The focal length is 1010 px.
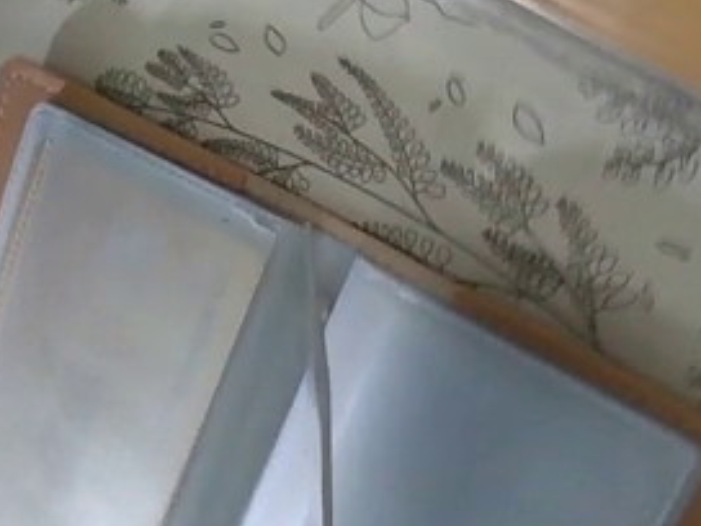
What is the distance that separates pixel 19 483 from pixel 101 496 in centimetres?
2.0

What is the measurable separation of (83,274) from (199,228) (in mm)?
27

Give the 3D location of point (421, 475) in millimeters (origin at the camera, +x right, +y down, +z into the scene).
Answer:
(11, 34, 158)

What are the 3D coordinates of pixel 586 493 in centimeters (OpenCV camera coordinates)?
(3.5, 3.4, 14.9)

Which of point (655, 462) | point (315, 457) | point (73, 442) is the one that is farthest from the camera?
point (73, 442)

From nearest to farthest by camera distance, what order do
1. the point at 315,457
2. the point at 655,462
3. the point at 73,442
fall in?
the point at 655,462
the point at 315,457
the point at 73,442

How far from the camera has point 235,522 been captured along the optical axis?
0.172 metres

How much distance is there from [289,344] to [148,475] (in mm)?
38

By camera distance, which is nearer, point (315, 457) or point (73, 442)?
point (315, 457)

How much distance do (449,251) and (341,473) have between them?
0.040 metres

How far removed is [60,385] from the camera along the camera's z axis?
0.187 metres

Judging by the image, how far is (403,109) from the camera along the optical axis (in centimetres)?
16.9

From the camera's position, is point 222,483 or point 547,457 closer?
point 547,457

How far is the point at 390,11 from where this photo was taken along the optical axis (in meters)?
0.169

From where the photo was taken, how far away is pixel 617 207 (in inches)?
6.10

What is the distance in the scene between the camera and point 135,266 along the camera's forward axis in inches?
7.05

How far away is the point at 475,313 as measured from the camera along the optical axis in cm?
16.3

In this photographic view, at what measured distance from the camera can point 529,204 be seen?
6.33 inches

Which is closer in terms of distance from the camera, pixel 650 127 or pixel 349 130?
pixel 650 127

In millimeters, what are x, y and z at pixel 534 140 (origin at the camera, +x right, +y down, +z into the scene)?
(29, -19, 160)

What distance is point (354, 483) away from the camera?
0.162m

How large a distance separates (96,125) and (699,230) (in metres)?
0.106

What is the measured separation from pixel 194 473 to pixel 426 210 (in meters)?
0.061
